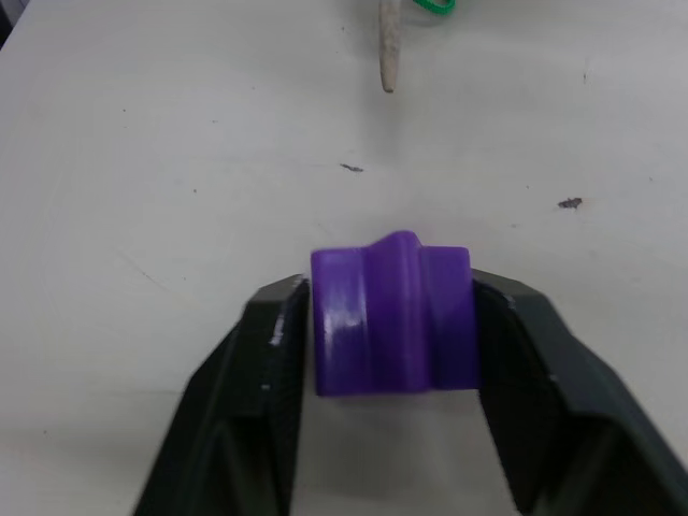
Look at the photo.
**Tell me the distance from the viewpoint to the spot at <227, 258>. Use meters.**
The depth is 0.106 meters.

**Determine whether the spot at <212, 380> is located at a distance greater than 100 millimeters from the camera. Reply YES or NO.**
NO.

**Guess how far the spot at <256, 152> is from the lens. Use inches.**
Roughly 4.6 inches from the viewpoint.

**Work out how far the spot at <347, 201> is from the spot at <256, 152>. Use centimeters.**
My estimate is 2.9 centimeters.

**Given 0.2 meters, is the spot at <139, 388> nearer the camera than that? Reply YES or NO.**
YES.

